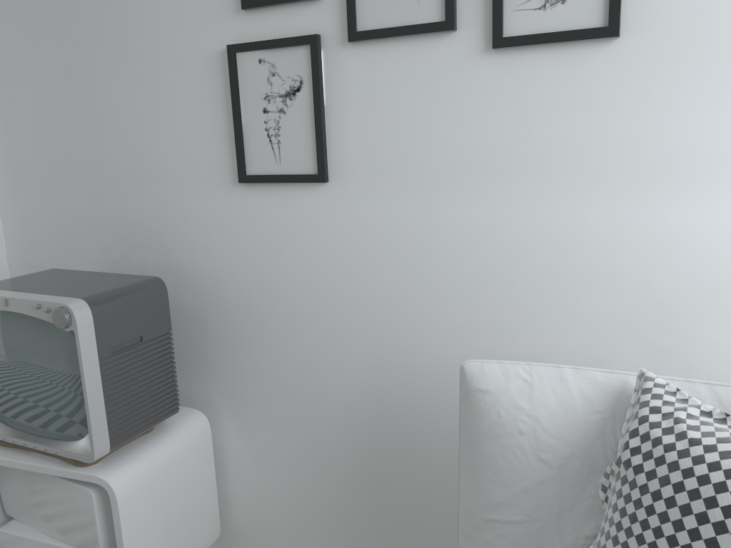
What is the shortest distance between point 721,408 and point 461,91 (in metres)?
0.71

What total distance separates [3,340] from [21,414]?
18cm

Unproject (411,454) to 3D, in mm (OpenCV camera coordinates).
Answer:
(105, 411, 1443)

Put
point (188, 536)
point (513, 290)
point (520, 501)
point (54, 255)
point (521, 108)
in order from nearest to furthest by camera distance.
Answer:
point (520, 501) → point (521, 108) → point (513, 290) → point (188, 536) → point (54, 255)

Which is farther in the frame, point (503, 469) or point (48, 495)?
point (48, 495)

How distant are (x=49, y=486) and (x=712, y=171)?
1.50 m

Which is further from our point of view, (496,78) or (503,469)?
(496,78)

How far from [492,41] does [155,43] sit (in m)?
0.83

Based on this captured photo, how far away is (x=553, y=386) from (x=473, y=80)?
588 mm

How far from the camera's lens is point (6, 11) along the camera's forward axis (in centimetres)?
171

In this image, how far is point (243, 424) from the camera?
165 centimetres

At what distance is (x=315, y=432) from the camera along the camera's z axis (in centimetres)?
155

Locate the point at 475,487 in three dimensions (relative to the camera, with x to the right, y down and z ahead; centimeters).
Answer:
(18, 36, 107)

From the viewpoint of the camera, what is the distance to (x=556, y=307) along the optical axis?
1.23 m

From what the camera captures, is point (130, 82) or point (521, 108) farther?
point (130, 82)

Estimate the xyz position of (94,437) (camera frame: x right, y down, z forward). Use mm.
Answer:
(-561, 339, 1311)

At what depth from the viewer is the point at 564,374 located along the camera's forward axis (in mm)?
1033

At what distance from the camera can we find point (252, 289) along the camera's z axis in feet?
5.06

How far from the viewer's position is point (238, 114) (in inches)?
56.5

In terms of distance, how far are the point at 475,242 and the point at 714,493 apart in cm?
67

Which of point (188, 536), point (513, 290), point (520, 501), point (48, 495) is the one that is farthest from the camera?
point (188, 536)

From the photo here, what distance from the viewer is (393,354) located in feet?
4.62

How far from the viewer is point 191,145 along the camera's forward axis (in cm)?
153
